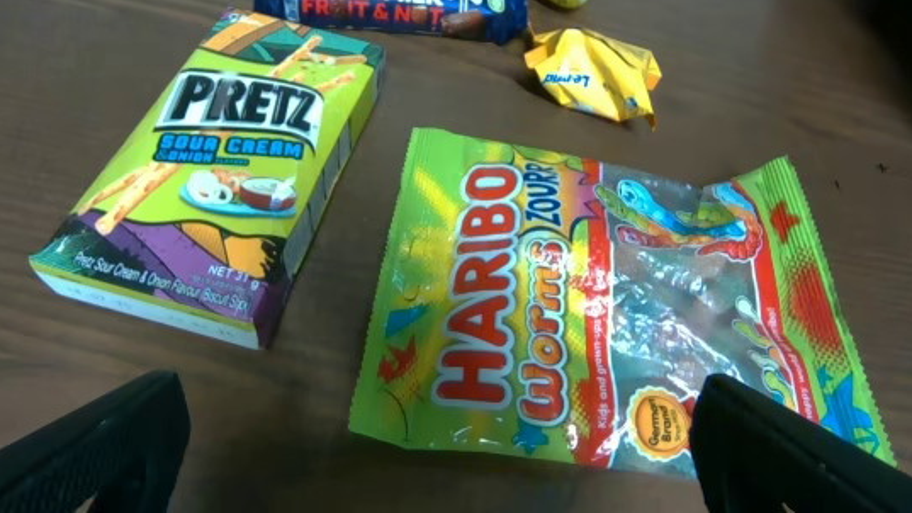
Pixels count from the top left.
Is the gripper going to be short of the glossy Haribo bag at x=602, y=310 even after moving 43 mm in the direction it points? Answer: yep
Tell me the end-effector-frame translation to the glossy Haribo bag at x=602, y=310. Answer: right 6.3 cm, then down 5.2 cm, then forward 9.7 cm
